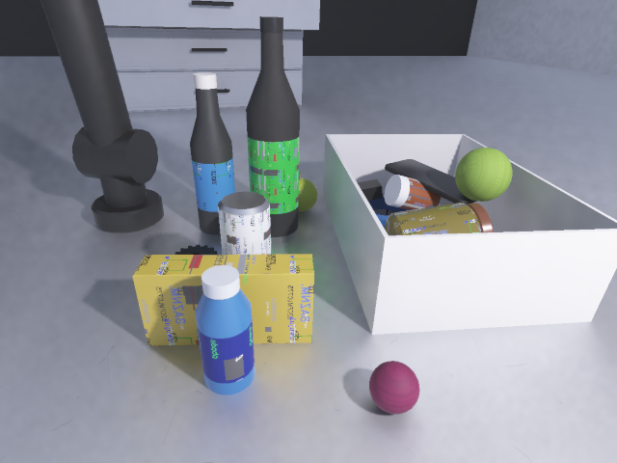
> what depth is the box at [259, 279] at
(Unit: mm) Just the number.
370
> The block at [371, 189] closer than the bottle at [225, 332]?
No
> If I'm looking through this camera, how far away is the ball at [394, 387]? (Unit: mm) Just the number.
320
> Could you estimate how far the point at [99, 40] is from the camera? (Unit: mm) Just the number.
497
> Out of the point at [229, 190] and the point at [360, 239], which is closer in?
point at [360, 239]
